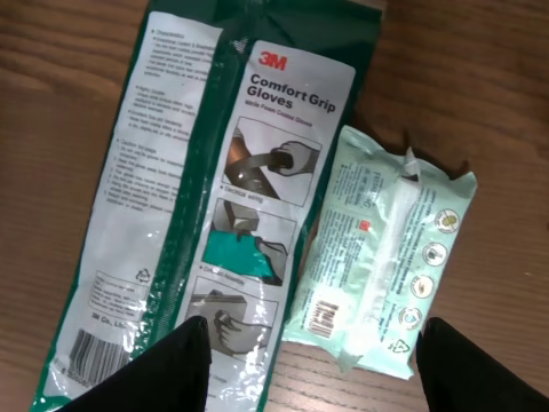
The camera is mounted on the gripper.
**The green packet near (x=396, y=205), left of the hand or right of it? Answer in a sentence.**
In the photo, the green packet near (x=396, y=205) is found to the right of the gripper.

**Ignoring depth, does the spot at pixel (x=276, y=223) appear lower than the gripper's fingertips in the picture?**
No.

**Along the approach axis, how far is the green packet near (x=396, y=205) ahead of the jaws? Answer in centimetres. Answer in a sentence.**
Along the tool axis, the green packet near (x=396, y=205) sits beyond the tool tip by 11.0 cm.

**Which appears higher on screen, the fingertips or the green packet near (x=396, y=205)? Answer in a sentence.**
In the picture, the green packet near (x=396, y=205) appears higher than the fingertips.

